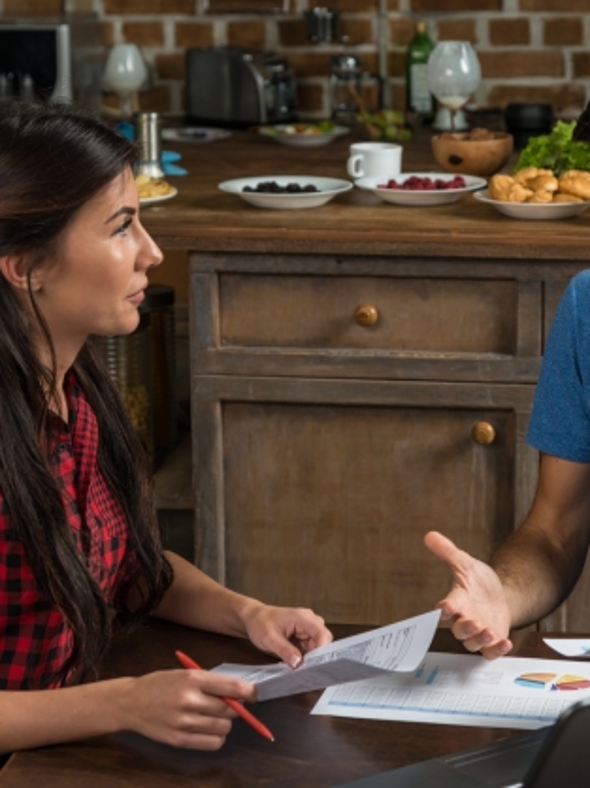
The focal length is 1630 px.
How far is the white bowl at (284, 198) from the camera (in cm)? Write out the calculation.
Endpoints: (219, 188), (352, 188)
Real span ≈ 25.3 cm
Span in the image = 352 − 219 = 133 px
Distance from the camera = focal length × real span ÷ span in the image = 1630 × 25.3 ÷ 133 = 310.1 cm
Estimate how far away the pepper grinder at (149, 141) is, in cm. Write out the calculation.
Endpoints: (146, 111), (151, 178)
Real span ≈ 13.9 cm
Span in the image = √((151 − 146)² + (178 − 111)²) = 67 px
Distance from the camera = focal length × real span ÷ span in the image = 1630 × 13.9 ÷ 67 = 338.2 cm
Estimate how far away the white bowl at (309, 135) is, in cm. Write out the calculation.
Endpoints: (259, 133), (348, 128)
Real span ≈ 21.7 cm
Span in the image = √((348 − 259)² + (133 − 128)²) = 89 px
Distance from the camera = focal length × real span ÷ span in the image = 1630 × 21.7 ÷ 89 = 397.4 cm
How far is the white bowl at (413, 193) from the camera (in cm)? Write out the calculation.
Endpoints: (355, 186), (484, 179)
Real span ≈ 24.7 cm
Span in the image = √((484 − 355)² + (186 − 179)²) = 129 px
Distance from the camera = focal length × real span ÷ span in the image = 1630 × 24.7 ÷ 129 = 312.1 cm
